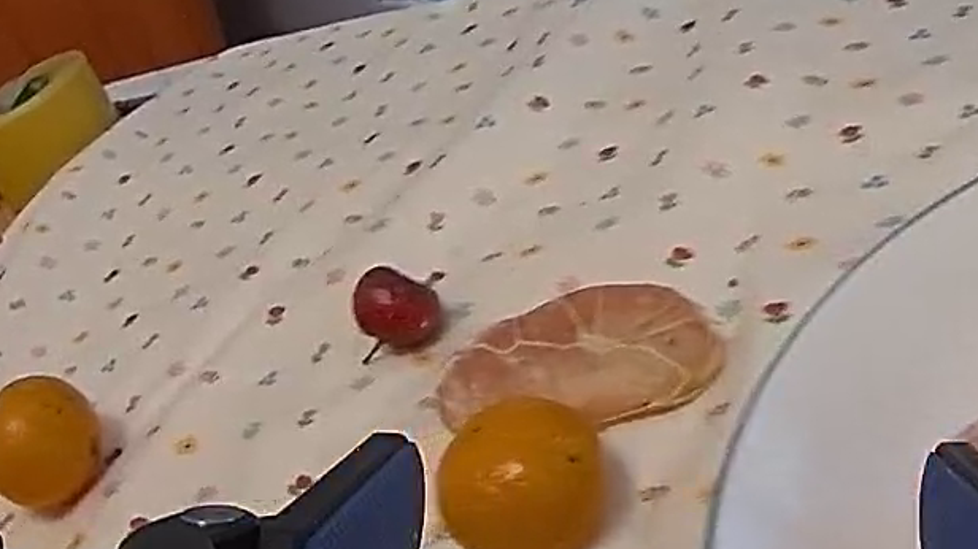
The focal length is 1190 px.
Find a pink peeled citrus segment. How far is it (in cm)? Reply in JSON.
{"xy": [618, 349], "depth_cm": 29.1}
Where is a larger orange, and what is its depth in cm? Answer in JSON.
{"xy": [37, 435], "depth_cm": 31.6}
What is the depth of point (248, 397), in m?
0.34
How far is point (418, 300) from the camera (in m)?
0.34
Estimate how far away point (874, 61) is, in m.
0.40
